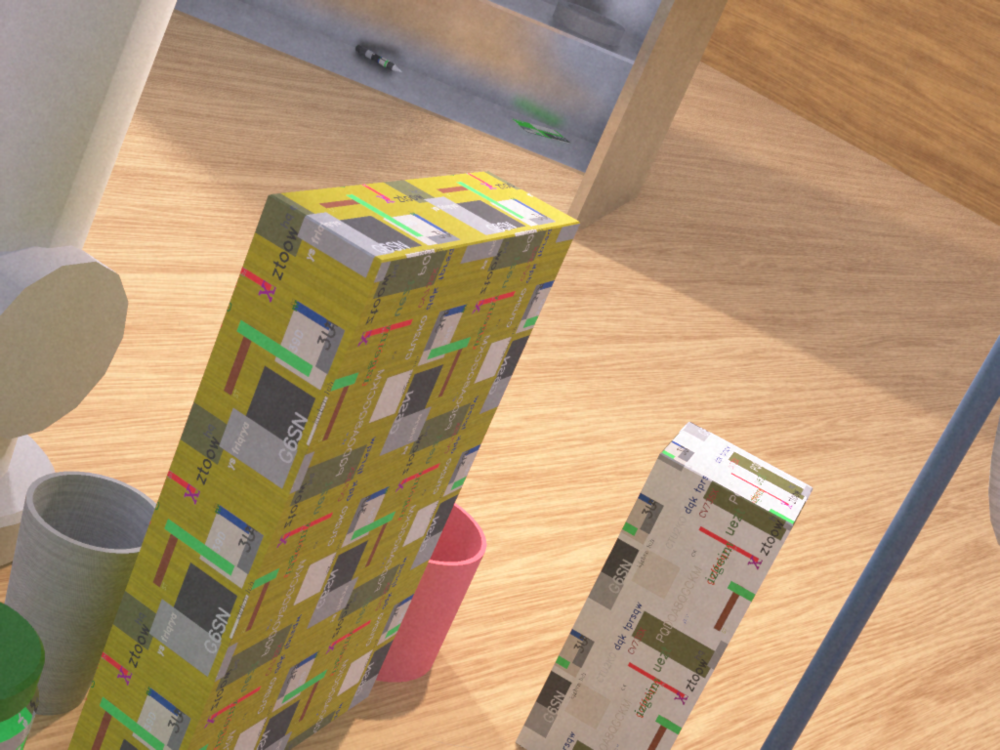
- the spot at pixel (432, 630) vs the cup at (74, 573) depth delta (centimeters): 17
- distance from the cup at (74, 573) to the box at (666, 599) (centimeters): 31
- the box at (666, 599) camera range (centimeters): 79
